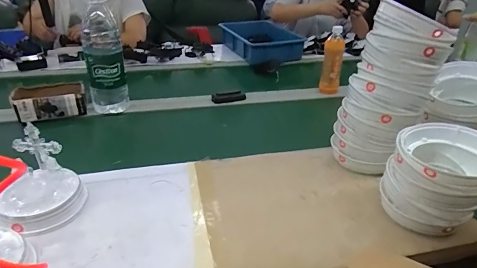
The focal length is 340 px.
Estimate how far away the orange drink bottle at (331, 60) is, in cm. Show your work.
Endpoints: (338, 25), (328, 94)
Actual size ≈ 23.1 cm
Apparent size = √((338 − 328)² + (94 − 25)²) = 70 px
Distance from the camera = focal length × actual size ÷ apparent size = 340 × 23.1 ÷ 70 = 112.2 cm
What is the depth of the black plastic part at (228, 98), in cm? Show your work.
Endpoints: (211, 99), (245, 95)
Actual size ≈ 11.1 cm
Apparent size = √((245 − 211)² + (99 − 95)²) = 34 px
Distance from the camera = focal length × actual size ÷ apparent size = 340 × 11.1 ÷ 34 = 111.0 cm
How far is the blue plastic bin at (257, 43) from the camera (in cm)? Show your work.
Endpoints: (223, 43), (306, 38)
Actual size ≈ 36.7 cm
Apparent size = √((306 − 223)² + (43 − 38)²) = 83 px
Distance from the camera = focal length × actual size ÷ apparent size = 340 × 36.7 ÷ 83 = 150.3 cm
